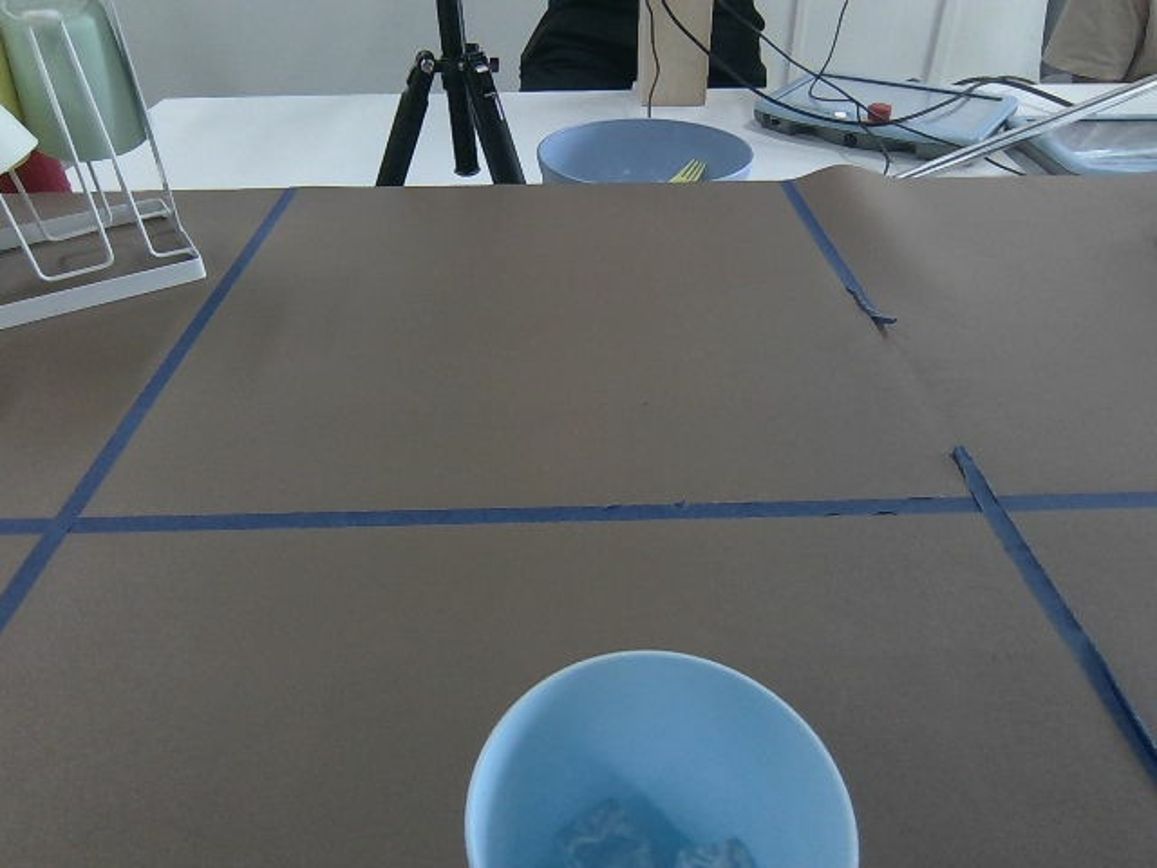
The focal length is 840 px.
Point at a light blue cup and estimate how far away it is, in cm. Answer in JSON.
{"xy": [664, 733], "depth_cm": 20.5}
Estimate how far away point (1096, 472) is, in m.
0.384
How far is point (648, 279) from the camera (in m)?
0.543
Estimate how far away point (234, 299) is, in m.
0.526
